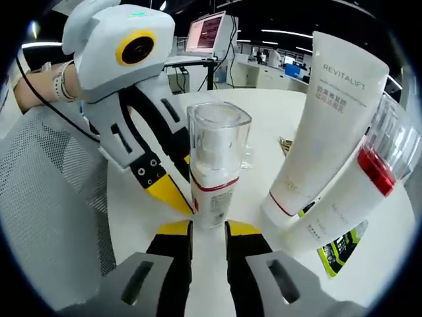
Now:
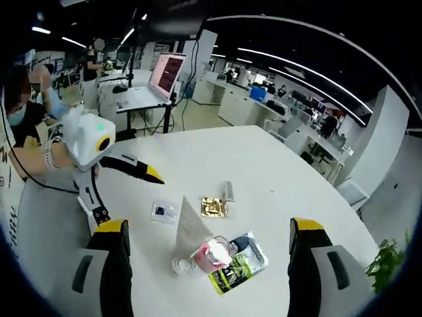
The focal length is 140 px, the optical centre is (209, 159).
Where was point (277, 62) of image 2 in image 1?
[303, 40]
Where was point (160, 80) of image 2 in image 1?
[198, 42]
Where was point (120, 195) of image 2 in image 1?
hidden
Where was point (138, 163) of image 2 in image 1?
moved
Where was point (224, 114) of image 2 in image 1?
hidden
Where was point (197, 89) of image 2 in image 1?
[230, 72]
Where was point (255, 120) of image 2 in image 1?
hidden
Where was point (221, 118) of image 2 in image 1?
hidden
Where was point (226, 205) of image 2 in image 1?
hidden
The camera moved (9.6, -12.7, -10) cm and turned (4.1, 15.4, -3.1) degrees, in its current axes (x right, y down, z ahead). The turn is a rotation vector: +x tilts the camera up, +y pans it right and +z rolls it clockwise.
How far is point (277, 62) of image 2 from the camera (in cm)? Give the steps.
In image 1: (303, 40)
Lens distortion: too large to triangulate
Depth by eye: about 385.1 cm
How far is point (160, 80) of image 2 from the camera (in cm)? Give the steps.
In image 1: (198, 42)
Lens distortion: too large to triangulate
Depth by eye: about 62.9 cm
